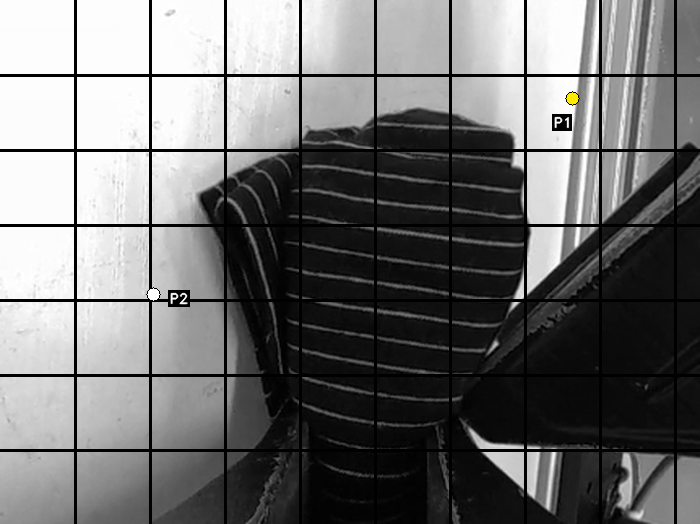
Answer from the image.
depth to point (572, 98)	0.268 m.
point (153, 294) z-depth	0.121 m.
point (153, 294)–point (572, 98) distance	0.212 m.
